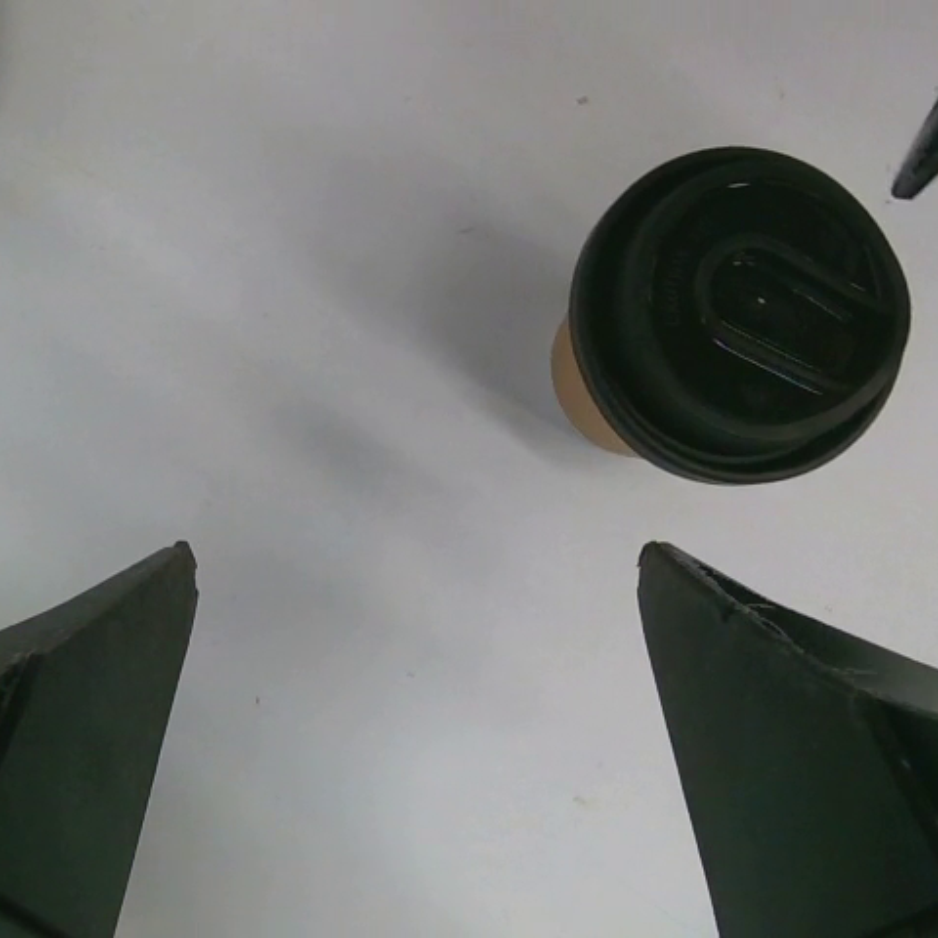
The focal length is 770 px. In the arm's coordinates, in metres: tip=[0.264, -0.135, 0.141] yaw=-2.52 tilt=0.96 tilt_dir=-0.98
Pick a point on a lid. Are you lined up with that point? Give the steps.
Lid: pixel (743, 311)
Where the gripper would land if lowered straight down: (402, 551)
Offset right in the picture ~ 0.083 m
Offset up in the picture ~ 0.060 m
Picture right, in the arm's axes = (cos(yaw), sin(yaw)) = (cos(-2.52), sin(-2.52)) = (-0.813, -0.582)
Picture up, in the arm's axes = (-sin(yaw), cos(yaw)) = (0.582, -0.813)
Move = offset right * picture right + offset up * picture up = 0.083 * (-0.813, -0.582) + 0.060 * (0.582, -0.813) = (-0.033, -0.097) m
Target = tip + move = (0.264, -0.135) + (-0.033, -0.097) = (0.231, -0.232) m
Length of the move = sqrt((-0.033)**2 + (-0.097)**2) = 0.102 m
Lined up (within 0.02 m)? 0.102 >= 0.02, so no
